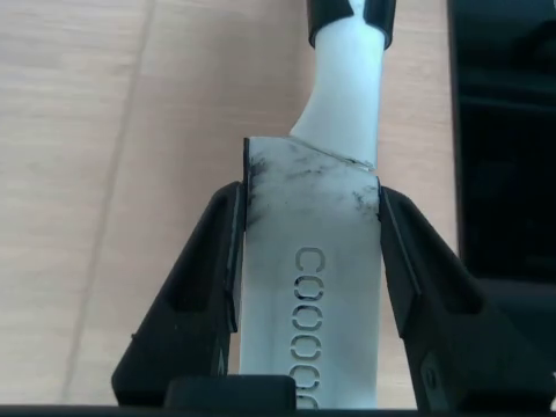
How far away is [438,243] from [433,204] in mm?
131

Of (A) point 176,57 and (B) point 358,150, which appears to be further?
(A) point 176,57

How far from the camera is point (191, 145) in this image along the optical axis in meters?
0.23

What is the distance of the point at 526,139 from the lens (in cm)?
23.5

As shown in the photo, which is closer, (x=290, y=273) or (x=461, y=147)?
(x=290, y=273)

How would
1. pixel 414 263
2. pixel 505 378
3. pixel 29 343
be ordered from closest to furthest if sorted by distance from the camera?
pixel 505 378 < pixel 414 263 < pixel 29 343

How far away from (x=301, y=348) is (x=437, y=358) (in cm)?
4.8

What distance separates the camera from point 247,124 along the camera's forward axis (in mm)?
234

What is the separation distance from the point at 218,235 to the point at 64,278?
136mm

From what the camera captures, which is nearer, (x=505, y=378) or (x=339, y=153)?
(x=505, y=378)

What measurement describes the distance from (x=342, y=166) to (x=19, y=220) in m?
0.19

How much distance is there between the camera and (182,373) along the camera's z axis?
0.230 feet

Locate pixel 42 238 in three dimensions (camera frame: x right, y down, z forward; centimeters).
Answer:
(-12.9, 1.6, 20.7)

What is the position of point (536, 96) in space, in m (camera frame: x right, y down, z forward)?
(0.171, -0.074, 0.245)

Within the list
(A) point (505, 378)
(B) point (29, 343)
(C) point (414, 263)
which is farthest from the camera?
(B) point (29, 343)

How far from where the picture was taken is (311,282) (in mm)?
119

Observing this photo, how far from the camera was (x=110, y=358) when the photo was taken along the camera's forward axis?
0.621ft

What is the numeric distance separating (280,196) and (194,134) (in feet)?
0.41

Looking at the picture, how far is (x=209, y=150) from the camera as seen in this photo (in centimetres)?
22.8

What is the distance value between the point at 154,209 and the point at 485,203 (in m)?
0.19

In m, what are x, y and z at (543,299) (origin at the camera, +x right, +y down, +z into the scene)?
(0.147, 0.050, 0.205)

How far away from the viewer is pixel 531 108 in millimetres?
242

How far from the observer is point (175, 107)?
236 millimetres
